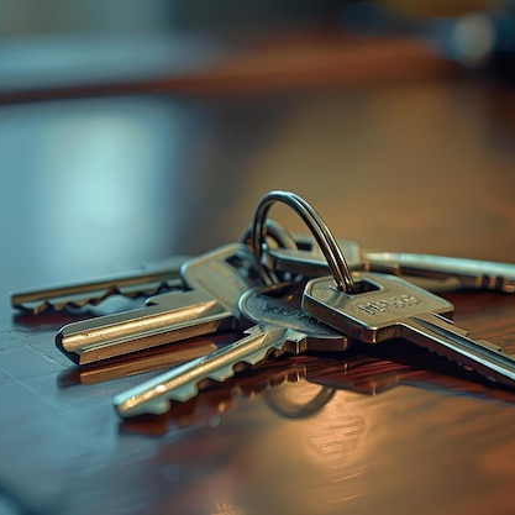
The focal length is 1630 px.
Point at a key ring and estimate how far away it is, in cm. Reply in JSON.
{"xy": [314, 229], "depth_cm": 29.8}
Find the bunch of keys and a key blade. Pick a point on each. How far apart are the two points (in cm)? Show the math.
Bunch of keys: pixel (287, 310), depth ≈ 30.0 cm
Key blade: pixel (200, 372), depth ≈ 27.5 cm
Gap across the image ≈ 1.7 cm
Depth gap = 30.0 − 27.5 = 2.5 cm
Straight-line distance = √(gap across the image² + depth gap²) = √(1.7² + 2.5²) = 3.0 cm
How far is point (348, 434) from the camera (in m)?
0.268
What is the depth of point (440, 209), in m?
0.408
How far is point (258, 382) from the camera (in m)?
0.285
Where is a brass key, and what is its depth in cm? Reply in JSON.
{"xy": [421, 329], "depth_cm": 28.8}
